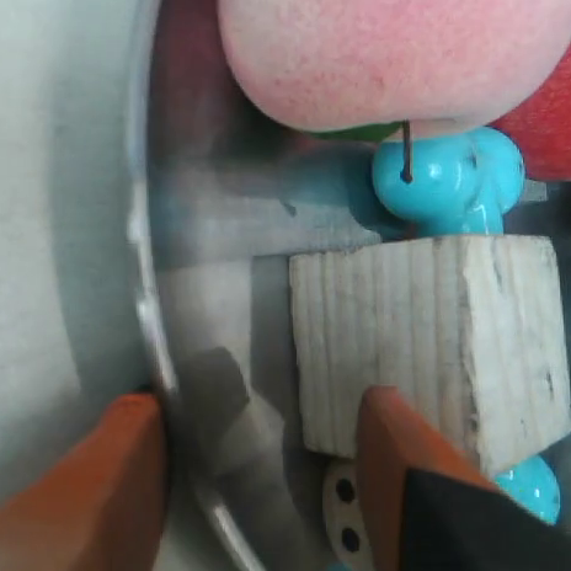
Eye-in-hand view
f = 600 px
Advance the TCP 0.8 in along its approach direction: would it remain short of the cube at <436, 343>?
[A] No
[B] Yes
[A] No
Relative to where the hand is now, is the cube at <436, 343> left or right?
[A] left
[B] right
[B] right
